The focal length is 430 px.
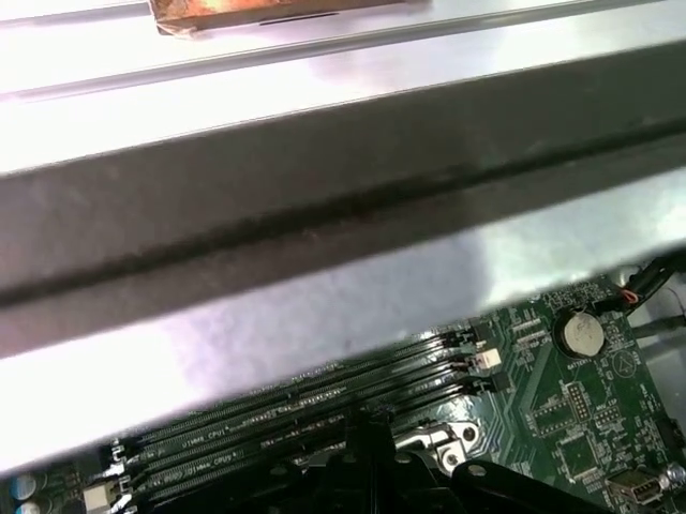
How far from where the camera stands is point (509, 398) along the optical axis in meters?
0.19

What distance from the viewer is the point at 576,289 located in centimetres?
20.2

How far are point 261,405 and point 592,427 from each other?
149 millimetres

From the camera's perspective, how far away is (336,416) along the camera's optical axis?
0.17 meters

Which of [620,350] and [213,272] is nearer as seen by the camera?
[213,272]

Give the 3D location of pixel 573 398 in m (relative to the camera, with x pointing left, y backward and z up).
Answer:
(-0.106, -0.193, -0.062)

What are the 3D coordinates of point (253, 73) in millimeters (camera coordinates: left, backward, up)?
(46, -223, 100)

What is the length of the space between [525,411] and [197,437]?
0.459 feet

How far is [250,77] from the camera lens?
22.2cm

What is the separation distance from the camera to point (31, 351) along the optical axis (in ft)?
0.09

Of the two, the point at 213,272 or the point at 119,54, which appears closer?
the point at 213,272

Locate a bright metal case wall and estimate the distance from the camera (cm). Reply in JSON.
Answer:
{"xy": [323, 214], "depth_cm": 3.2}

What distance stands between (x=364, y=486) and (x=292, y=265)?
76mm

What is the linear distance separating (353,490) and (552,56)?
268 millimetres

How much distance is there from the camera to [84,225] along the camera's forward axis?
2.8 cm

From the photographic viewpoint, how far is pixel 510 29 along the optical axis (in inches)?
10.00

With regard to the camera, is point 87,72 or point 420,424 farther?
point 87,72

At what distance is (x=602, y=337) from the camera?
0.19 meters
